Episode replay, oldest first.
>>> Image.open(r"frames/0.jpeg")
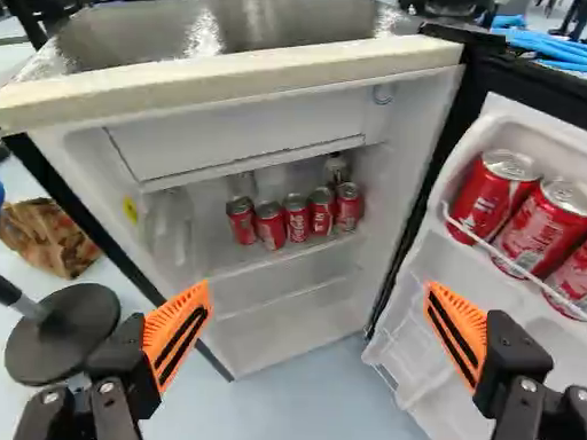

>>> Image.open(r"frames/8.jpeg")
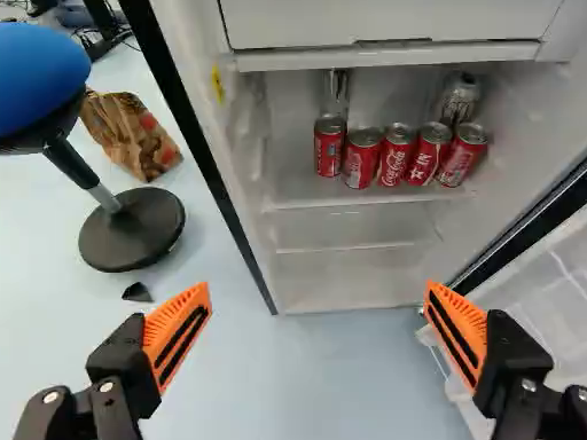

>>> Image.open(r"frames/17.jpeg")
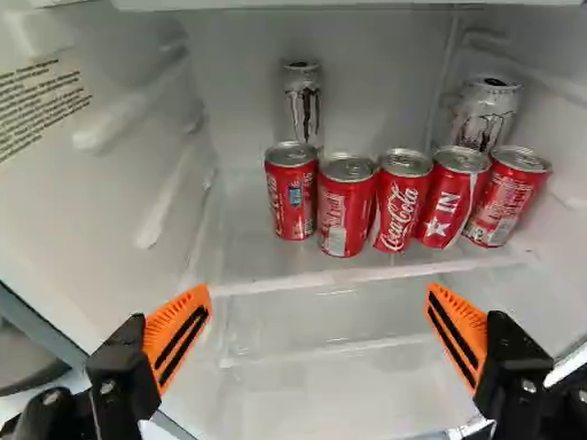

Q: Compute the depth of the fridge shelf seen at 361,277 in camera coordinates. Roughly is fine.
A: roughly 0.28 m
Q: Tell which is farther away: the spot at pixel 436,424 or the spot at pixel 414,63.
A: the spot at pixel 436,424
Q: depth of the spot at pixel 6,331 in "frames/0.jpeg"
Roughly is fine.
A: roughly 0.91 m
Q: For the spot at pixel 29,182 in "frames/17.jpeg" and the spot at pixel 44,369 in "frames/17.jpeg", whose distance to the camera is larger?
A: the spot at pixel 44,369 in "frames/17.jpeg"
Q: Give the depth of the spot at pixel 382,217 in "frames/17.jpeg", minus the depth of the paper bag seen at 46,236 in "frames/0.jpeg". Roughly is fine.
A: -0.67 m
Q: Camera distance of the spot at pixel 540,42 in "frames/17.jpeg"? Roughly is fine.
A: roughly 0.26 m
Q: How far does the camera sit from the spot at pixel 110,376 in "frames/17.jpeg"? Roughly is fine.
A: roughly 0.10 m
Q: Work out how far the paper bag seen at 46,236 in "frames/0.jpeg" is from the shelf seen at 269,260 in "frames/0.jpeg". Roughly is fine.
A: roughly 0.84 m
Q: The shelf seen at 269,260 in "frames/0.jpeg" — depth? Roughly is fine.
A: roughly 0.58 m
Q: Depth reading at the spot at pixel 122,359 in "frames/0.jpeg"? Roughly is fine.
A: roughly 0.11 m
